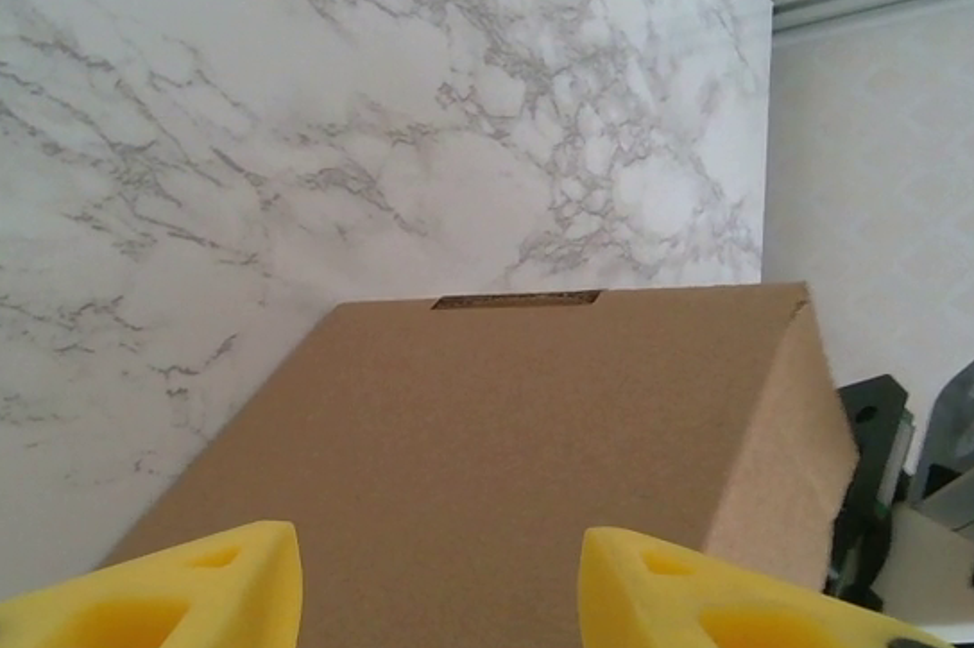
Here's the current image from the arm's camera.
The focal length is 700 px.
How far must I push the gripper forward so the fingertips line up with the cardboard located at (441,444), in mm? Still 71 millimetres.
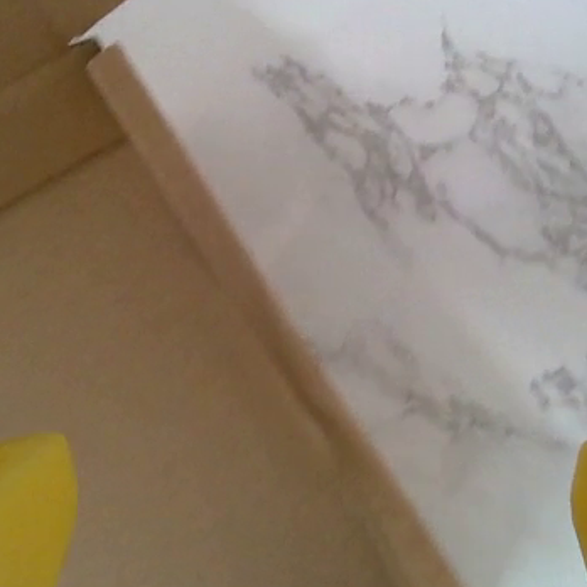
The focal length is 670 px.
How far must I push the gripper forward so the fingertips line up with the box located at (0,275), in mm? Still 88 millimetres.
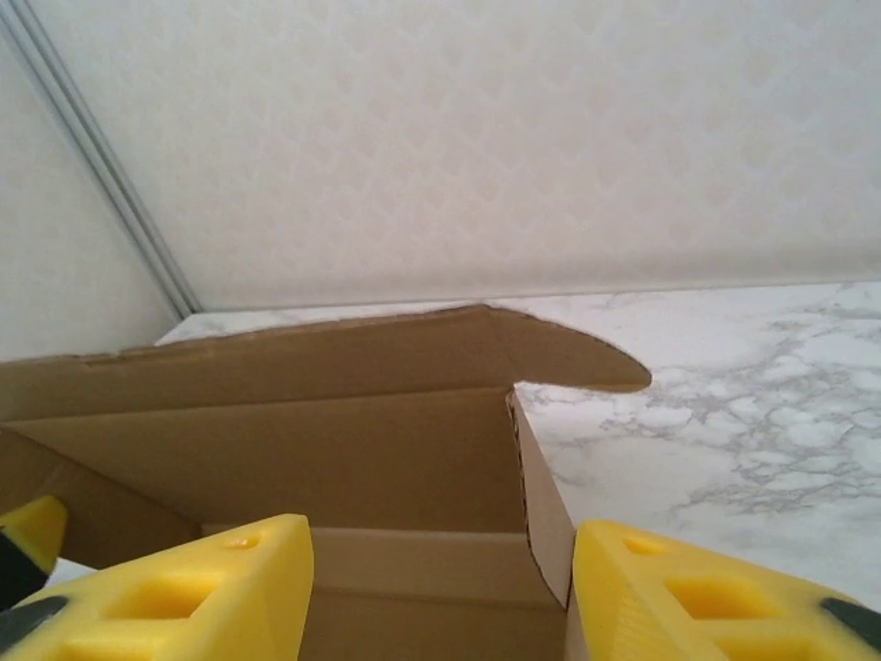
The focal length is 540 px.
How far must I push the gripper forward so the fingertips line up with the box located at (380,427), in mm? Still 110 millimetres.
